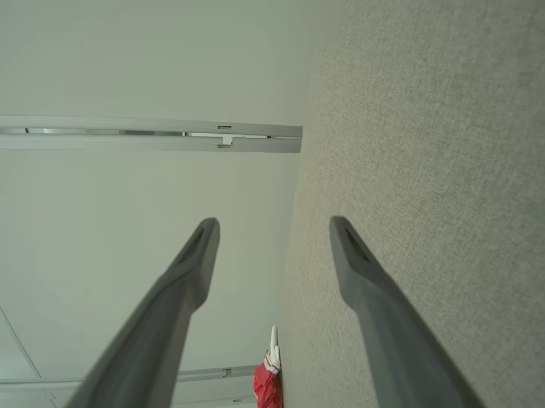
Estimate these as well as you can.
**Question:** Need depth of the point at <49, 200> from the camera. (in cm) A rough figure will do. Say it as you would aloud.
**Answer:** seventy centimetres

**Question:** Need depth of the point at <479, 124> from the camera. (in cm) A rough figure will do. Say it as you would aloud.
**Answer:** twelve centimetres

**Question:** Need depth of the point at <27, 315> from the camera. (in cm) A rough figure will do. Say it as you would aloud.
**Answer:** eighty-six centimetres

